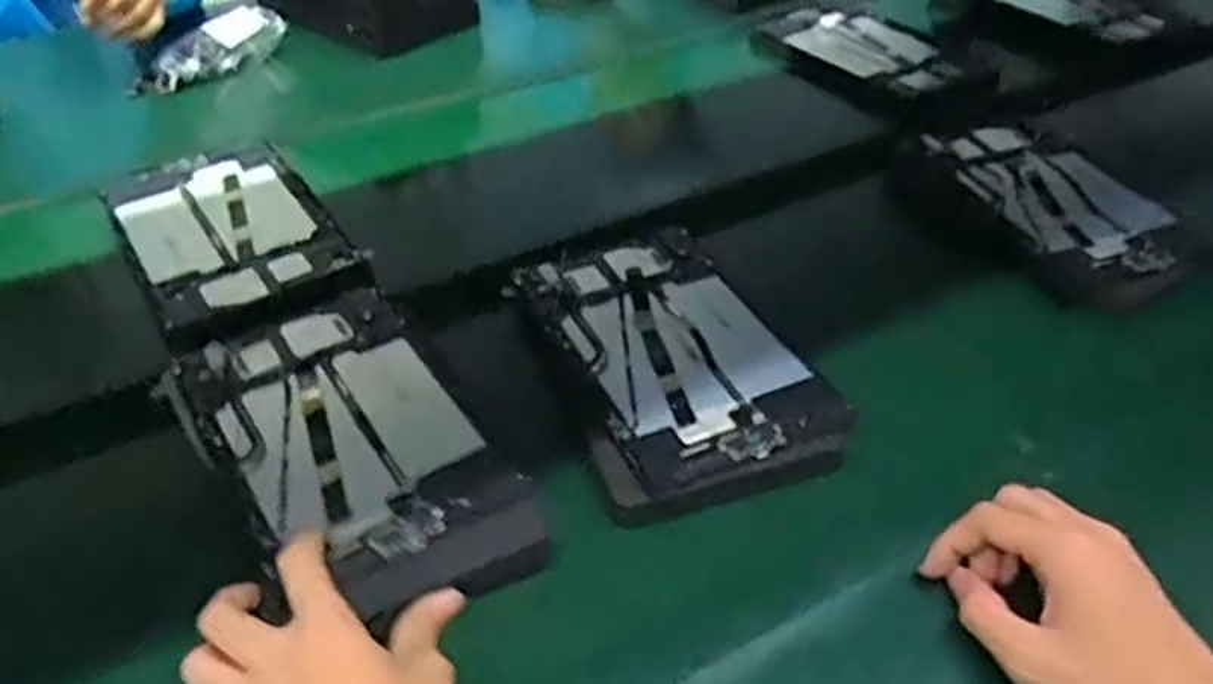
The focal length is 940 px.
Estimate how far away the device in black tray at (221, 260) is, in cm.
75.3
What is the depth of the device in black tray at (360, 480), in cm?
57.9
